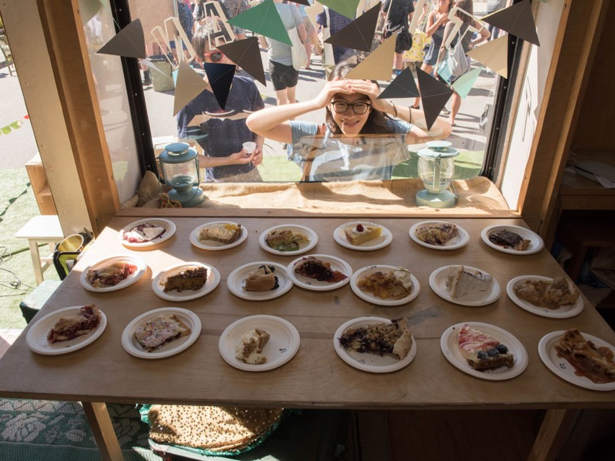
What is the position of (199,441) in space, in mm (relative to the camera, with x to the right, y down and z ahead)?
(-390, 762, 1701)

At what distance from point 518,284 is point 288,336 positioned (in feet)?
2.71

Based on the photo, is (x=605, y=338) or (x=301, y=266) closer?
(x=605, y=338)

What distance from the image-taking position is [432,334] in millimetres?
1449

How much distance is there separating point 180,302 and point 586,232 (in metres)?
1.76

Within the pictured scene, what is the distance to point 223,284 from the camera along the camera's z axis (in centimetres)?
169

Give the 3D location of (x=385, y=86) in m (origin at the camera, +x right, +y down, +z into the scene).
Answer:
(0.37, -0.68, 2.26)

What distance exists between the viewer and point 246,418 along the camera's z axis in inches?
68.5

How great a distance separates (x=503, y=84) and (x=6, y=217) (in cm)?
332

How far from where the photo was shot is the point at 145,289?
5.48 feet

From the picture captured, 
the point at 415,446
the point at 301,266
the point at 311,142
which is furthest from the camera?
the point at 311,142

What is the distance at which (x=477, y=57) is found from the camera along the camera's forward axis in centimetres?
199

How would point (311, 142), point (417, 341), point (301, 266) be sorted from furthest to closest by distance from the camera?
point (311, 142) → point (301, 266) → point (417, 341)

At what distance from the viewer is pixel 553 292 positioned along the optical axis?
5.17ft

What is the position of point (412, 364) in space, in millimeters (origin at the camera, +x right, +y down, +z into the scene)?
(294, 375, 1339)

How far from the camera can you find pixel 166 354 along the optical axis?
4.44 feet

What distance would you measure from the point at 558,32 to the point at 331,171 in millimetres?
1176

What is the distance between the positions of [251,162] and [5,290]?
1756mm

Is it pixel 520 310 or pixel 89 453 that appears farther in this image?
pixel 89 453

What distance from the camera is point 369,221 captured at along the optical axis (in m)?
2.09

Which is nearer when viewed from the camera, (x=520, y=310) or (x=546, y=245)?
(x=520, y=310)

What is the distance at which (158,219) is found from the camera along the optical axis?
6.85 ft

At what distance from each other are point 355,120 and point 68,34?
130 cm
